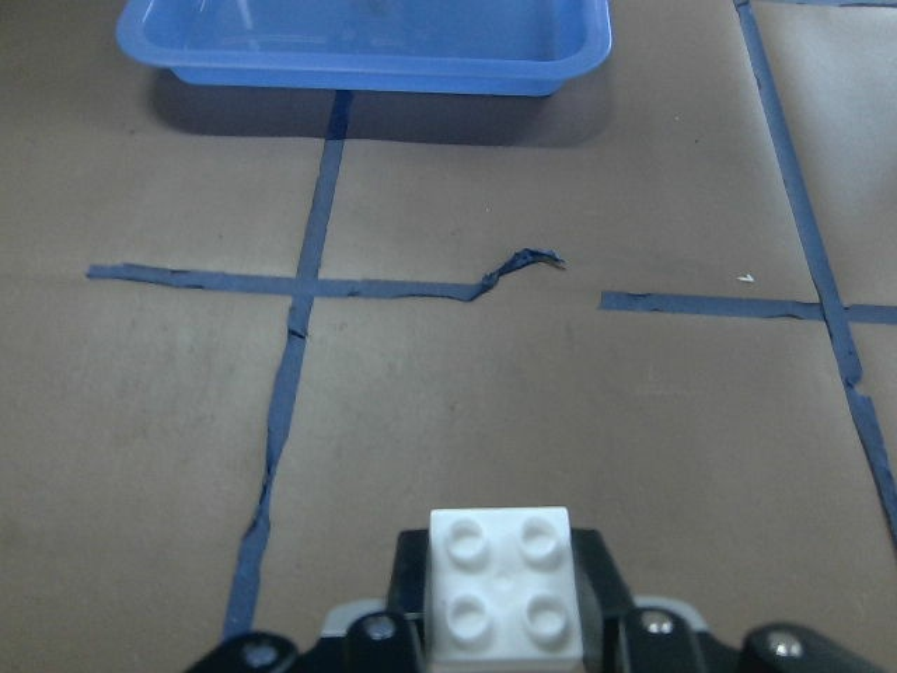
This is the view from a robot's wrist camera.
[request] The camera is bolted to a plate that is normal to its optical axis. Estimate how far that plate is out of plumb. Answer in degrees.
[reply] 59 degrees
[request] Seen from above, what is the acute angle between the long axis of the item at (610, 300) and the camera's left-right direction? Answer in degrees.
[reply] 3 degrees
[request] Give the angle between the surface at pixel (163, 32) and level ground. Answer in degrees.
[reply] 75 degrees
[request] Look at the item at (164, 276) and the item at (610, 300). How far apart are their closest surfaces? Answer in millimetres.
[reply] 24 mm
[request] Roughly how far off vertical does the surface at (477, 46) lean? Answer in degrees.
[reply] 89 degrees
